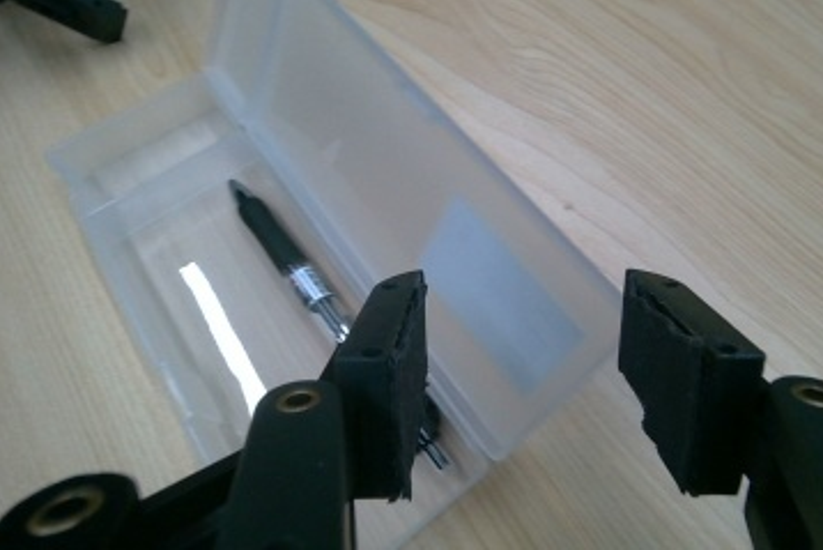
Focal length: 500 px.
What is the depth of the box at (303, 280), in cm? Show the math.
Physical size ≈ 15.7 cm
Edges: (173, 397), (464, 136)
Size in the image = √((464 - 173)² + (397 - 136)²) = 391 px
Distance from the camera = focal length · physical size / size in the image = 500 · 15.7 / 391 = 20.1 cm
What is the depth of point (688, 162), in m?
0.22
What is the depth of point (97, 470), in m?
0.17
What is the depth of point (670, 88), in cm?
23.8
